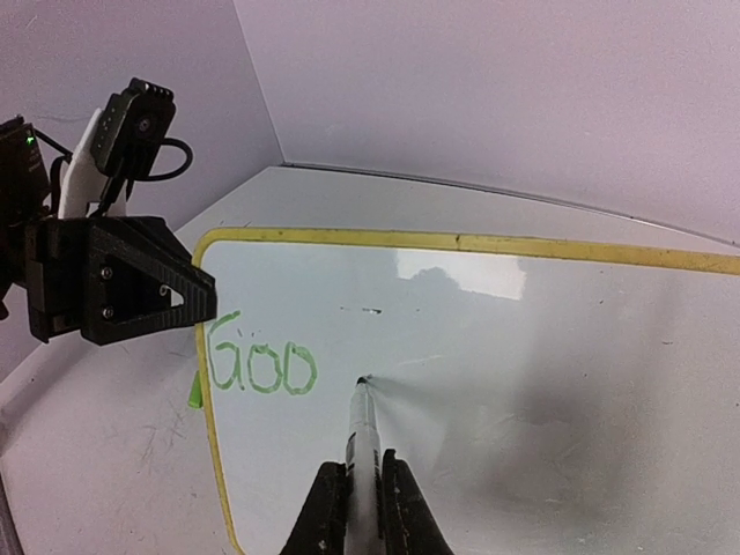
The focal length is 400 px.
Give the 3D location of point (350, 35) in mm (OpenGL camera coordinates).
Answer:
(-15, 388, -564)

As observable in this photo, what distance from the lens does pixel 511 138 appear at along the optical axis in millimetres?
519

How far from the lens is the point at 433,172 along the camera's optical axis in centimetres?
65.1

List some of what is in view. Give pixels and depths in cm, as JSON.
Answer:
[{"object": "thin marker", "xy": [362, 430], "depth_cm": 11.2}, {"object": "board", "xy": [520, 347], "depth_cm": 12.1}]

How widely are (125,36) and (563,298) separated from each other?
733 mm

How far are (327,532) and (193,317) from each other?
0.446 ft

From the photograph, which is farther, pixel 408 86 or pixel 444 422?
pixel 408 86

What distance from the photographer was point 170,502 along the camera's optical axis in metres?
0.273

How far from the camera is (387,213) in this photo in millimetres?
552

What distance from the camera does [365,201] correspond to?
59.3 centimetres

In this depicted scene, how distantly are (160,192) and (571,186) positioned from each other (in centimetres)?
68.5

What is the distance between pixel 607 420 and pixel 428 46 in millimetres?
544

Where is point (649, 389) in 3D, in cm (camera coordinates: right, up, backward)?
(9.4, -3.7, -10.3)

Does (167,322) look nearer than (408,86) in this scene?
Yes

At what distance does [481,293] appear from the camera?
0.124m

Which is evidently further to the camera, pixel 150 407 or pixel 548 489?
pixel 150 407

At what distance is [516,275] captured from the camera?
118 mm

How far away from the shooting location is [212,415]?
18.9 cm
